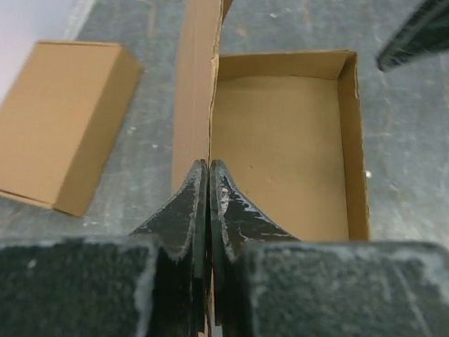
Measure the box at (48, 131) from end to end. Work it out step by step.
Real span ≈ 25.8 cm
Edges: (21, 200), (84, 43)
Apparent span = √((84 - 21)² + (200 - 43)²) = 169 px
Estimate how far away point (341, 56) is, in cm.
38.5
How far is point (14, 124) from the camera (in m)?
0.54
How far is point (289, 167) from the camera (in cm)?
41.2
